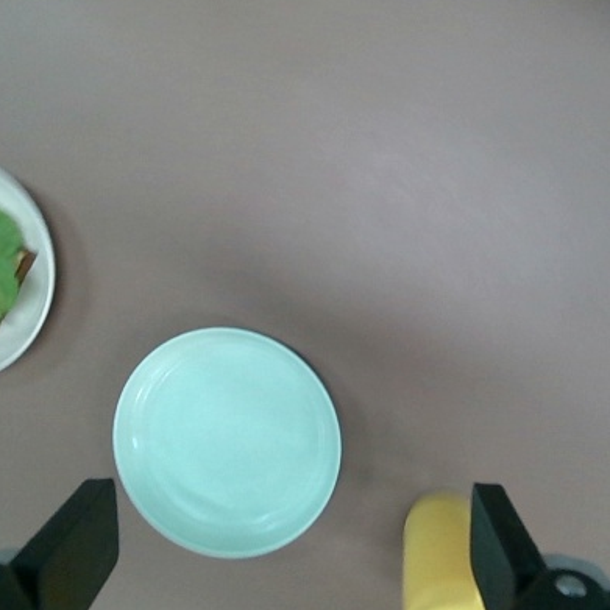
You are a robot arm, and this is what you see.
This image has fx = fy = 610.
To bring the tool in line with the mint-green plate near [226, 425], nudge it left.
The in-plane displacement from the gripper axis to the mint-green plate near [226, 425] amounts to 8.4 cm to the left and 10.9 cm down.
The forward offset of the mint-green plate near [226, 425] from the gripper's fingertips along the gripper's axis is 35.2 cm.
